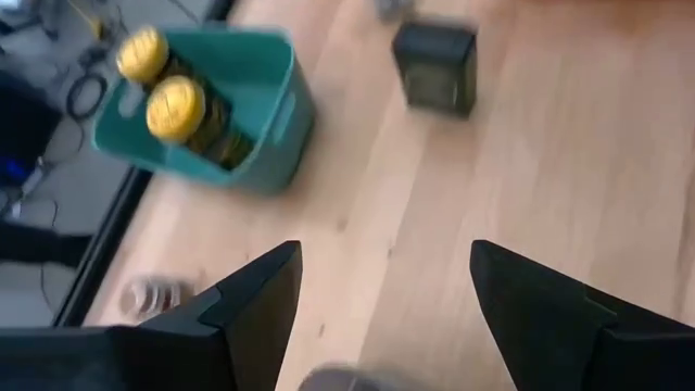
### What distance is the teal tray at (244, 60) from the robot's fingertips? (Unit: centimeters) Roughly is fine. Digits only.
32

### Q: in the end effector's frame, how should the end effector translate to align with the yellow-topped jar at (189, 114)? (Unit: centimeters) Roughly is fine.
13 left, then 2 up

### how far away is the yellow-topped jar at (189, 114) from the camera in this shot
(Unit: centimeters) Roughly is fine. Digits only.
27

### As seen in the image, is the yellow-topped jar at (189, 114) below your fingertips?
no

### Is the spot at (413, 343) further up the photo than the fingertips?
no

